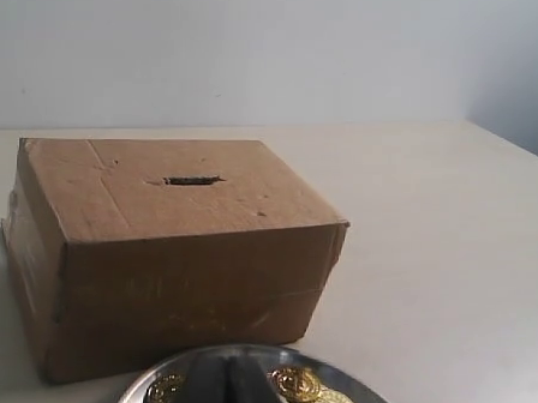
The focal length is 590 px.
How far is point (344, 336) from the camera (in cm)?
46.1
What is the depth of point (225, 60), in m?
0.730
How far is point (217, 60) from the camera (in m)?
0.724
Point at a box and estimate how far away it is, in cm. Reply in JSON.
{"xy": [154, 248], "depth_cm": 33.3}
